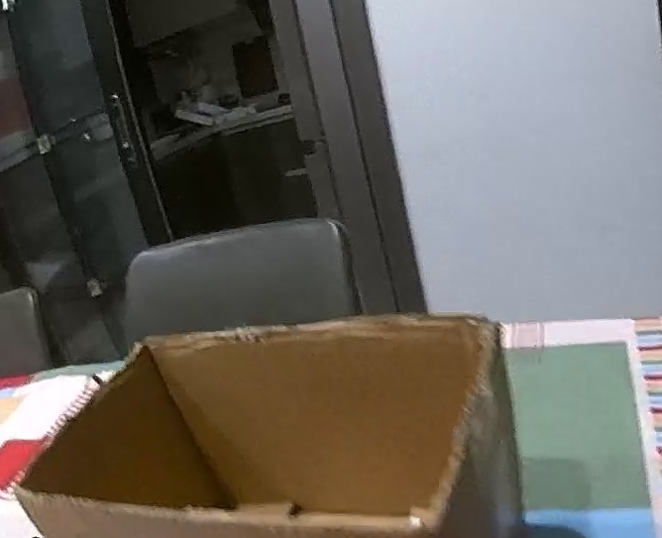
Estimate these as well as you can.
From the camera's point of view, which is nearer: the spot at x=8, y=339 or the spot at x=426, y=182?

The spot at x=8, y=339.

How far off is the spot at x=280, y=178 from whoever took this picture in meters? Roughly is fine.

3.7 m.

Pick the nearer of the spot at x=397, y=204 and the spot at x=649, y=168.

The spot at x=649, y=168.

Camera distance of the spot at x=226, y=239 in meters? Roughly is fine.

0.8 m.

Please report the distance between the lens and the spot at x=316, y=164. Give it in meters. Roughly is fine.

1.7 m.

